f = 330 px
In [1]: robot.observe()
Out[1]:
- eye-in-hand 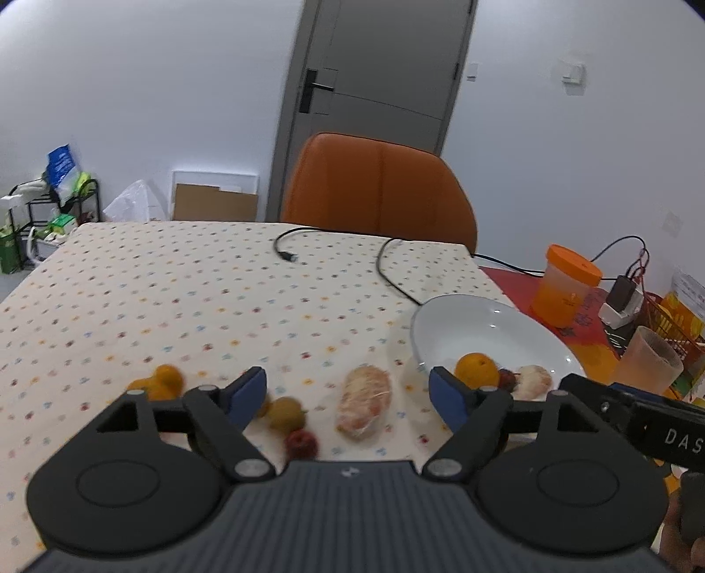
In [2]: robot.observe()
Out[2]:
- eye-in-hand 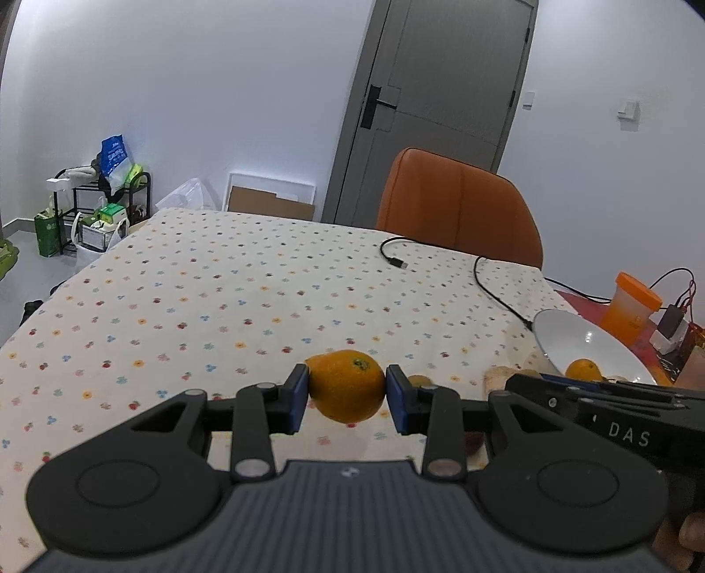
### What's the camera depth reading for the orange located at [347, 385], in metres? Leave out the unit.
0.129

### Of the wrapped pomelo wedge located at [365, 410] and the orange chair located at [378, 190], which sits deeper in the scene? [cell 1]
orange chair

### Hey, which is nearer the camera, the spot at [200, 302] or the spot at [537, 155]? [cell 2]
spot at [200, 302]

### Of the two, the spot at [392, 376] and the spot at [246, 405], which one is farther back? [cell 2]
spot at [392, 376]

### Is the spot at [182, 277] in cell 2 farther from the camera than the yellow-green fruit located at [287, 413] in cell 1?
Yes.

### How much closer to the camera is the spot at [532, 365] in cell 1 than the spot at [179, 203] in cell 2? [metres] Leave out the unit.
1.024

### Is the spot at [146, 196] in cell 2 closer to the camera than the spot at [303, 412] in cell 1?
No.

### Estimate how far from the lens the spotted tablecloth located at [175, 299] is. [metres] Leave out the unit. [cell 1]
0.301

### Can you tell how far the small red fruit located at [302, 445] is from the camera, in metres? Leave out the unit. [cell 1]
0.185

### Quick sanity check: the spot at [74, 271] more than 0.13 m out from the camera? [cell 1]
Yes.

